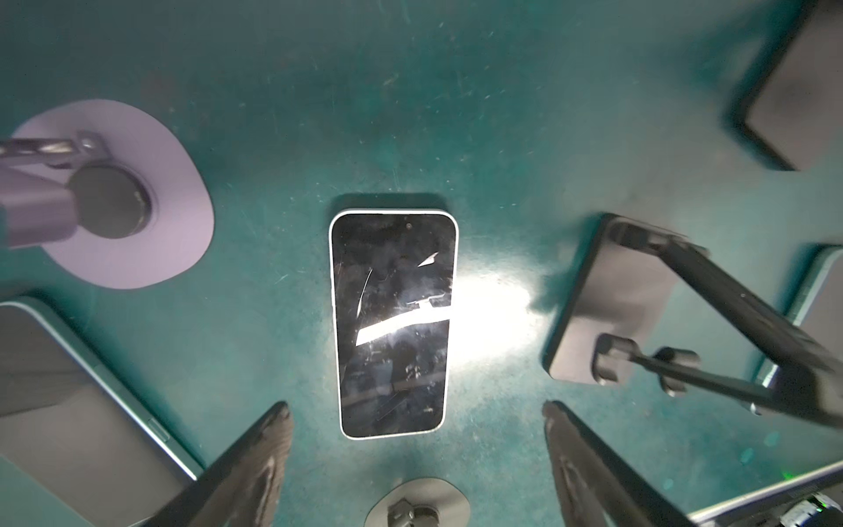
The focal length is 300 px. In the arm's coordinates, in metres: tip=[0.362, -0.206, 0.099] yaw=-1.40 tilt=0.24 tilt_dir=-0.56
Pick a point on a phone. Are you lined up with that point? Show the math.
Phone: pixel (393, 324)
Where the gripper would land: (390, 298)
Error right in the image ≈ 0.001 m
Error up in the image ≈ -0.016 m
Image right, in the arm's axes = (cos(yaw), sin(yaw)) = (cos(-1.40), sin(-1.40)) = (0.170, -0.985)
Image up, in the arm's axes = (-sin(yaw), cos(yaw)) = (0.985, 0.170)
Move = error right × image right + error up × image up = 0.001 × (0.170, -0.985) + (-0.016) × (0.985, 0.170) = (-0.016, -0.004) m
Target = tip + move = (0.362, -0.206) + (-0.016, -0.004) = (0.346, -0.210) m
Length of the move = √((-0.016)² + (-0.004)²) = 0.016 m
Lined up (within 0.02 m)? 0.016 < 0.02, so yes
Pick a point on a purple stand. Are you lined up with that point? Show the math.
Purple stand: pixel (114, 201)
Where the gripper would land: (390, 298)
Error right in the image ≈ -0.130 m
Error up in the image ≈ 0.057 m
Image right, in the arm's axes = (cos(yaw), sin(yaw)) = (cos(-1.40), sin(-1.40)) = (0.170, -0.985)
Image up, in the arm's axes = (-sin(yaw), cos(yaw)) = (0.985, 0.170)
Move = error right × image right + error up × image up = -0.130 × (0.170, -0.985) + 0.057 × (0.985, 0.170) = (0.034, 0.138) m
Target = tip + move = (0.362, -0.206) + (0.034, 0.138) = (0.396, -0.068) m
Length of the move = √(0.034² + 0.138²) = 0.142 m
Lined up (within 0.02 m)? 0.142 ≥ 0.02, so no
